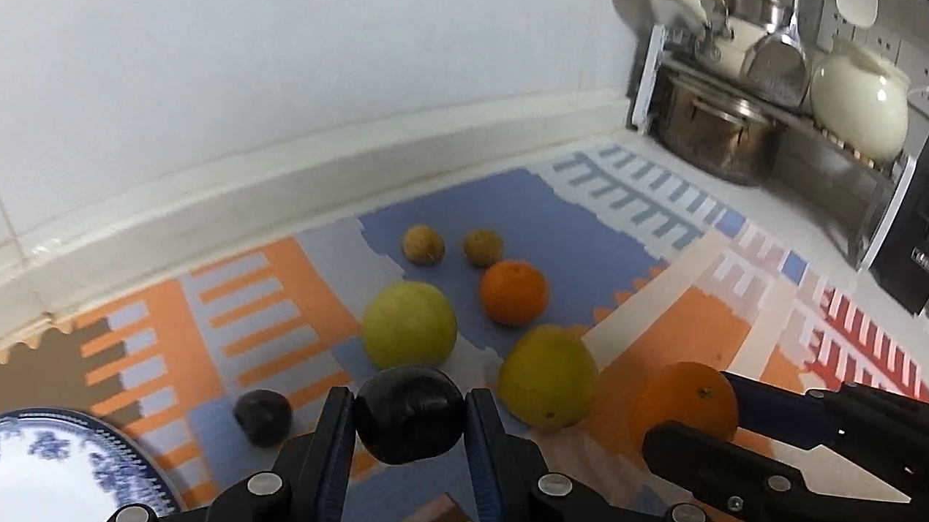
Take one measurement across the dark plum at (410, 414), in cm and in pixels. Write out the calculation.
True size ~ 2.6 cm
Edges: (400, 367), (420, 460)
Size in pixels = sqrt((420 - 400)**2 + (460 - 367)**2) = 95 px
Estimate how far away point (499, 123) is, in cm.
41.5
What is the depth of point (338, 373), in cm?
22.9
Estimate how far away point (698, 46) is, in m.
0.455
